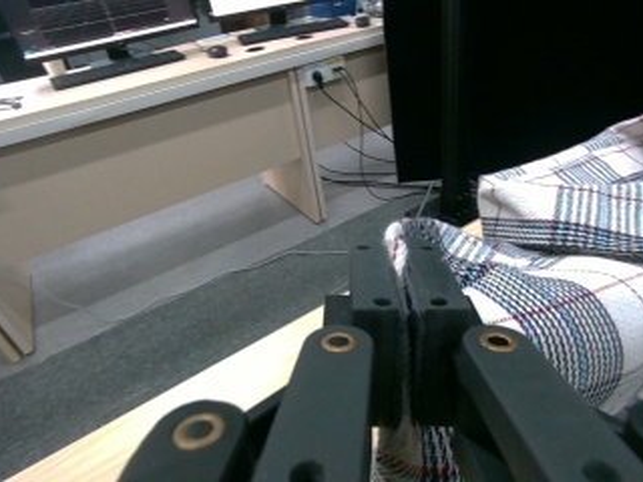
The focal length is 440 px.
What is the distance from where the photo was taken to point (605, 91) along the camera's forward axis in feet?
3.774

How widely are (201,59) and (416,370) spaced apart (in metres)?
1.683

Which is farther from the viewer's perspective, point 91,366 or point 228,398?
point 91,366

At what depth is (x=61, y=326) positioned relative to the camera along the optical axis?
1666mm

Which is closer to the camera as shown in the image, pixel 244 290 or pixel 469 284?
pixel 469 284

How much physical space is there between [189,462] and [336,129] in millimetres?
1812

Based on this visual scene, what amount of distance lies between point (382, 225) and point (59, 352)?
4.199 feet

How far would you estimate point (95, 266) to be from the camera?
6.445 feet

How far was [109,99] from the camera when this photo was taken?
4.366ft

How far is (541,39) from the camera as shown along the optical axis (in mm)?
1240

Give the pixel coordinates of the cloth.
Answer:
[613, 272]

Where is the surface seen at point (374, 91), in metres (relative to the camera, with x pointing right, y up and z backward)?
(0.223, 0.616, -1.782)

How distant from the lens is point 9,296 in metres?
1.608

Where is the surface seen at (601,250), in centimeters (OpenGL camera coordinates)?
(11.6, -0.4, -17.0)

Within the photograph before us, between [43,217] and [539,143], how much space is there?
159.0 cm

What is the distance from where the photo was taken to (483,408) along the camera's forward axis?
0.062 meters

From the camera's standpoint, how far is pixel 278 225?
6.606 ft

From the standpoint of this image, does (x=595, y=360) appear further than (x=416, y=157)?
No
